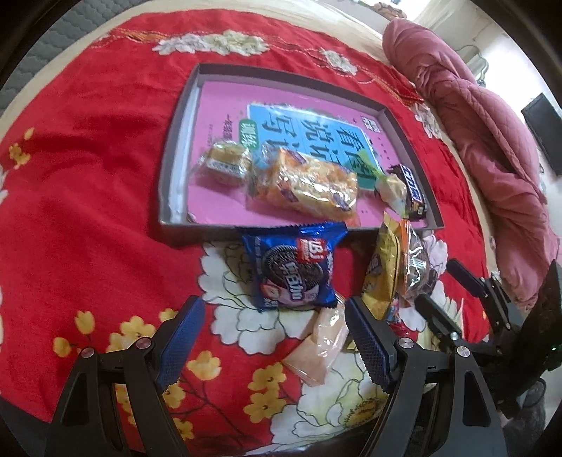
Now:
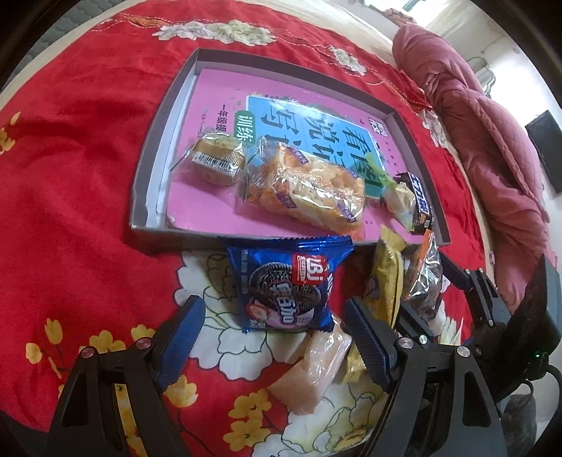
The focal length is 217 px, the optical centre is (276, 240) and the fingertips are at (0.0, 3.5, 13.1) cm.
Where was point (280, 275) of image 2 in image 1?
[288, 255]
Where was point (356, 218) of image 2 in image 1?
[351, 207]
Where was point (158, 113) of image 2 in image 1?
[172, 126]
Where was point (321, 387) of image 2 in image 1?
[329, 358]
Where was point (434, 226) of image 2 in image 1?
[428, 212]
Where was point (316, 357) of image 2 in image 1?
[323, 331]
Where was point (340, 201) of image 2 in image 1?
[336, 194]
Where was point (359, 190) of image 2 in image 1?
[352, 183]
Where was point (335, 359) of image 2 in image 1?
[341, 332]
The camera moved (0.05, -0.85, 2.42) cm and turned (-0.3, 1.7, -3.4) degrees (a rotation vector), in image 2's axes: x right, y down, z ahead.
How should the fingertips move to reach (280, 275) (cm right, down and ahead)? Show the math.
Match in image 1: (288, 255)
Lens distortion: small
Corrected for the turn = (288, 255) rotated by (0.3, -1.7, 3.4) degrees = (281, 254)
Shift in y = 254 − 275 = -21 px
Pixels from centre = 254 − 240 = 14 px
Depth = (focal length × move down − pixels from centre × move ahead) ÷ shift = (217 × (-0.85) − 14 × 2.42) ÷ (-21) = (-184.45 − 33.88) ÷ (-21) = -218.33 ÷ (-21) = 10.4 cm
Right of the camera = (x − centre x) × depth ÷ focal length = (280 − 276) × 10.4 ÷ 217 = 0.2 cm
Down from the camera = (y − centre y) × depth ÷ focal length = (275 − 240) × 10.4 ÷ 217 = 1.7 cm
Offset = (right, down, depth) − fingertips = (0.2, 1.7, 10.4) − (0.0, 3.5, 13.1) = (0.2, -1.8, -2.7) cm
Between the fingers? no
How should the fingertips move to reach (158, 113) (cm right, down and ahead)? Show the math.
Match in image 1: (172, 126)
Lens distortion: too large to triangulate
Depth ≈ 11.9 cm
Right of the camera ≈ -8.4 cm
Down from the camera ≈ -9.1 cm
Offset = (right, down, depth) − fingertips = (-8.4, -9.1, 11.9) − (0.0, 3.5, 13.1) = (-8.4, -12.6, -1.2) cm
Between the fingers? no
